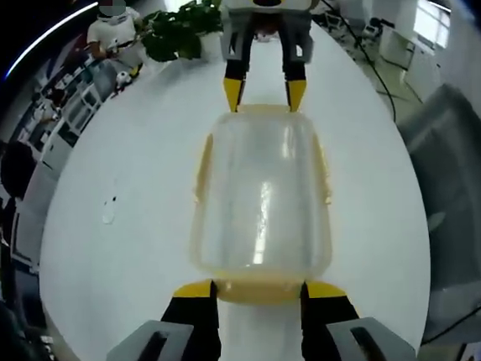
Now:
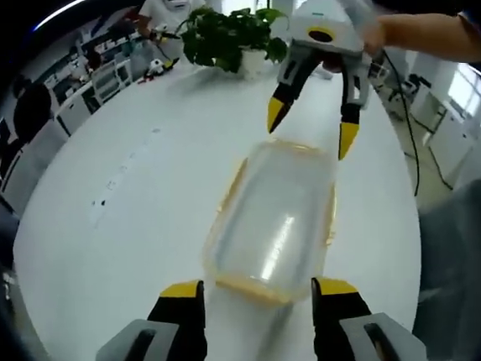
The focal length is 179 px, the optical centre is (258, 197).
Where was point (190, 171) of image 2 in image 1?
[182, 146]
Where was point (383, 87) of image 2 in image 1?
[346, 37]
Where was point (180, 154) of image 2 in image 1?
[170, 136]
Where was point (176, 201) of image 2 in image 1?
[177, 172]
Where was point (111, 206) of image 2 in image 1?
[120, 200]
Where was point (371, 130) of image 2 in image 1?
[336, 74]
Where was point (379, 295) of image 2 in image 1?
[381, 205]
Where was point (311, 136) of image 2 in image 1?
[281, 90]
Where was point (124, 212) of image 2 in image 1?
[133, 199]
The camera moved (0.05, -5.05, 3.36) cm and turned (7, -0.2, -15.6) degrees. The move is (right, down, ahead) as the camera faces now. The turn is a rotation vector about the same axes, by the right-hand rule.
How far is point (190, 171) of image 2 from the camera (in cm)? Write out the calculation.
In image 1: (182, 146)
Lens distortion: too large to triangulate
Estimated depth ≈ 28.3 cm
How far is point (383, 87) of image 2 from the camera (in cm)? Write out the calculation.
In image 1: (346, 37)
Lens distortion: too large to triangulate
Estimated depth ≈ 207.4 cm
